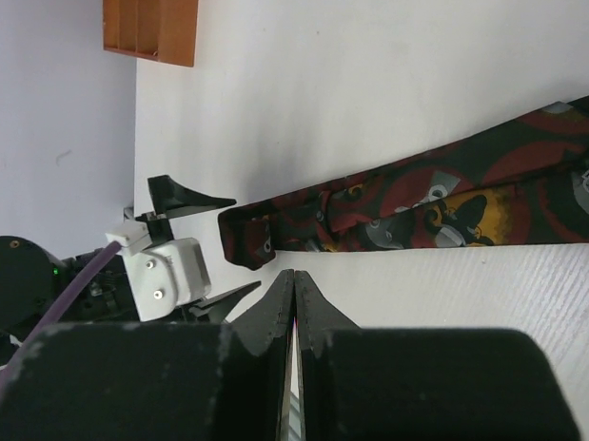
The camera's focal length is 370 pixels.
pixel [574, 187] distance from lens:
21 cm
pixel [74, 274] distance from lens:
25 cm
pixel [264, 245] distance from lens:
43 cm
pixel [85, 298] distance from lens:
28 cm
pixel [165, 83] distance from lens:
60 cm
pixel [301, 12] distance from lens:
35 cm
